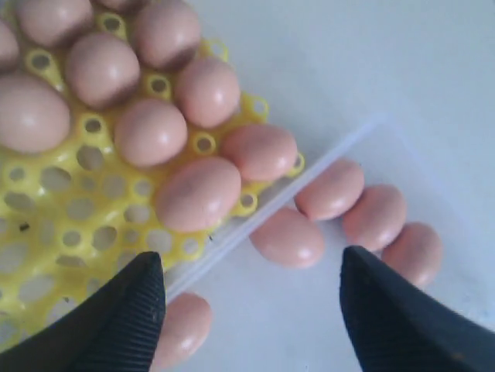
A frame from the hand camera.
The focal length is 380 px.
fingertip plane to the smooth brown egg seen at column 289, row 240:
12.4 cm
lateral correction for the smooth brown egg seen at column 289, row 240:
Right
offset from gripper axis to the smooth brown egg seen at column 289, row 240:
Right 2.9 cm; down 6.1 cm
